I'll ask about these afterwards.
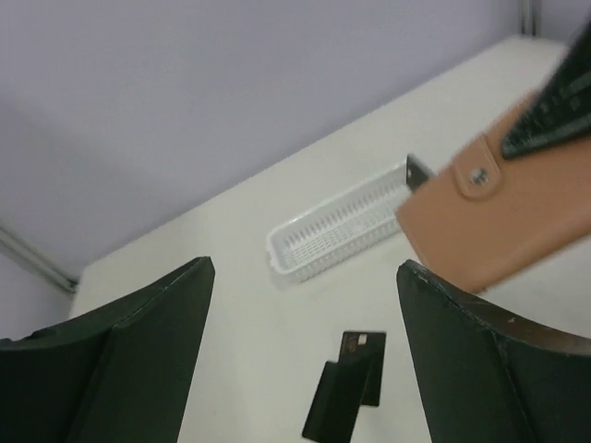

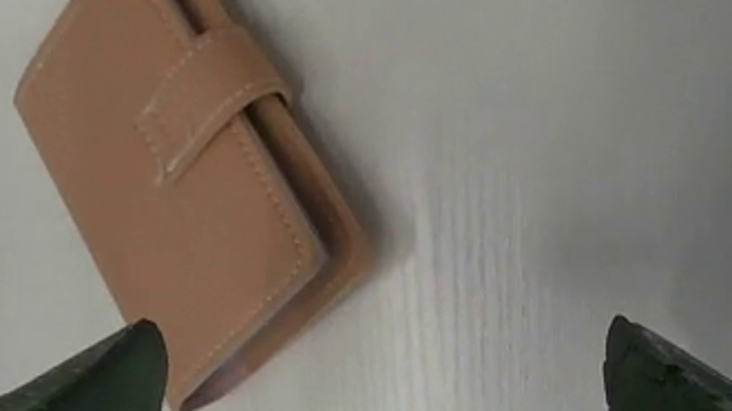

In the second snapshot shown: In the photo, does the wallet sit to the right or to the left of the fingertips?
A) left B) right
A) left
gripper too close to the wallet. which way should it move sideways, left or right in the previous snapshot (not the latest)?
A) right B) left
B) left
